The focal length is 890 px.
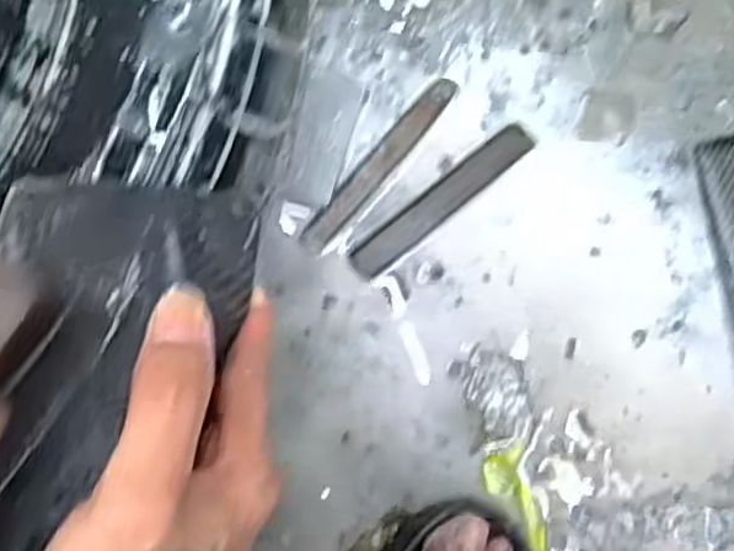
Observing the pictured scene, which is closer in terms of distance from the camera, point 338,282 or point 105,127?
point 105,127

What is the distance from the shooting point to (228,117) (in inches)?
13.21

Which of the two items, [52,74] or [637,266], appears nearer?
[52,74]

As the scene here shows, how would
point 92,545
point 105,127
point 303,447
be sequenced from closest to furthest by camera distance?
point 92,545 → point 105,127 → point 303,447

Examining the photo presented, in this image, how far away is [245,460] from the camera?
29.2 cm

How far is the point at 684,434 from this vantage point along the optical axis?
585 millimetres

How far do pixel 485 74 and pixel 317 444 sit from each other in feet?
0.86

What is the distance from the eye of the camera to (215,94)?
333 millimetres

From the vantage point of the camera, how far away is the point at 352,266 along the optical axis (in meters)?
0.56

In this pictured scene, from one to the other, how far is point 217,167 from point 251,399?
8.9 cm

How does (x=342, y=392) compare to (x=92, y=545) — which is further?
(x=342, y=392)

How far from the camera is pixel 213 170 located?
1.091 feet

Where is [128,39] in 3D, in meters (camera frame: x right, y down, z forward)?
(-0.089, -0.087, 0.330)

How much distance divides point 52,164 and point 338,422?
28.6 cm

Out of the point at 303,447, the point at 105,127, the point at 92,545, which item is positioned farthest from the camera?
the point at 303,447

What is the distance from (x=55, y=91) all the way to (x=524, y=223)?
336 mm

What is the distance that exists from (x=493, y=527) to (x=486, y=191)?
8.37 inches

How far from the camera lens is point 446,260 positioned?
22.57 inches

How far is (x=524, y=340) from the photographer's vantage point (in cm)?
57.5

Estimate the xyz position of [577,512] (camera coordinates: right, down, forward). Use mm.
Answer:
(136, 153, 570)

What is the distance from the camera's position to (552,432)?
57.2cm

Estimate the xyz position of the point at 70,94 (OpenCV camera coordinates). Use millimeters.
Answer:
(-110, -67, 330)

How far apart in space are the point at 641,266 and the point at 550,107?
0.12 meters
